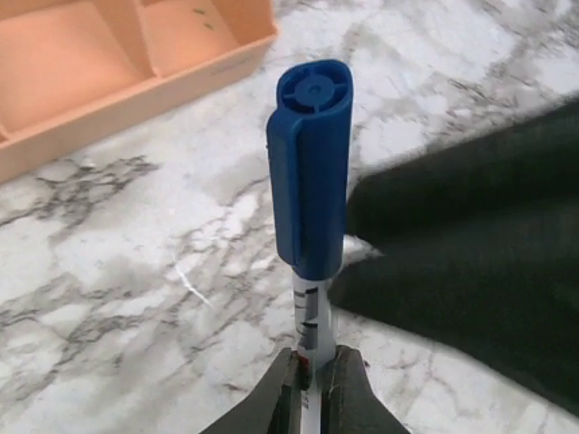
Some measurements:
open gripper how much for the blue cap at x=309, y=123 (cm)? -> 1.3
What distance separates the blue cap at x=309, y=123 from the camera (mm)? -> 75
